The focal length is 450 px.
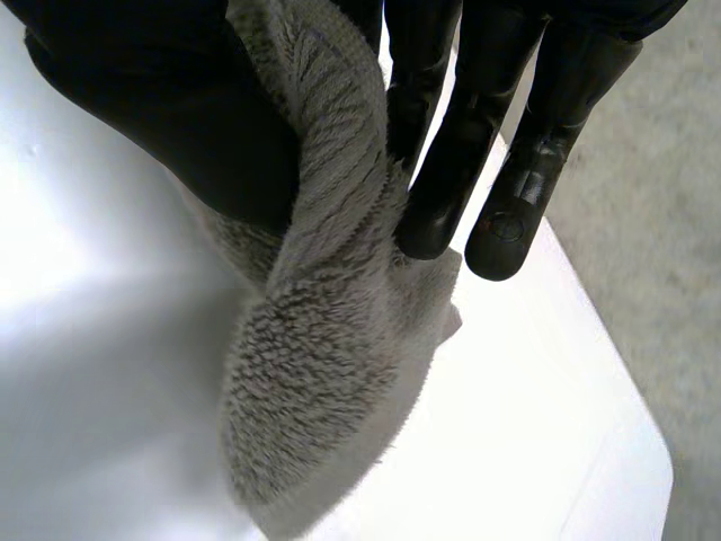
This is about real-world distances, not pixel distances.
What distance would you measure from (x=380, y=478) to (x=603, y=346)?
1.515ft

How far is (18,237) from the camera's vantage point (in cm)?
19.9

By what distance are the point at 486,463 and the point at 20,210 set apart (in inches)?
13.16

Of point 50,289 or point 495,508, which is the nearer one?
point 50,289

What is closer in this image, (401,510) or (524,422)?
(401,510)

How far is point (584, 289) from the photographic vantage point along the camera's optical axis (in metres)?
0.655

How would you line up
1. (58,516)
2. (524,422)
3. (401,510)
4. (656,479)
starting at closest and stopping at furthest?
1. (58,516)
2. (401,510)
3. (524,422)
4. (656,479)

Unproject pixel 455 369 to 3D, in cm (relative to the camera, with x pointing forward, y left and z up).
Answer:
(35.6, -8.0, -8.2)

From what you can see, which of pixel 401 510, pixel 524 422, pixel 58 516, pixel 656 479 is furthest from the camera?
pixel 656 479

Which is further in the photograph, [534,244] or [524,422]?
[534,244]

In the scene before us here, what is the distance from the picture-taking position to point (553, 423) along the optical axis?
428mm

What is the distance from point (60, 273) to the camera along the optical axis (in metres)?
0.205

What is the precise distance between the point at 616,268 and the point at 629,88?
0.786ft

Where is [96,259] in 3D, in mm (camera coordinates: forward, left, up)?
(215, 127, 3)

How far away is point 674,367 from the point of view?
59.9cm

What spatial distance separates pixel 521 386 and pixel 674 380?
343 millimetres

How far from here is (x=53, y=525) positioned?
0.179 meters

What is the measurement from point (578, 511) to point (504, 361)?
151 mm

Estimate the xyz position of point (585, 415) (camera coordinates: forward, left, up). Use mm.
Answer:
(480, -249, -162)

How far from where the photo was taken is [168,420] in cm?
21.2

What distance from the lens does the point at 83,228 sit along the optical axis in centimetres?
21.6

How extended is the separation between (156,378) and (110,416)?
25 mm

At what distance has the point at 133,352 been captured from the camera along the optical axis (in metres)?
0.213
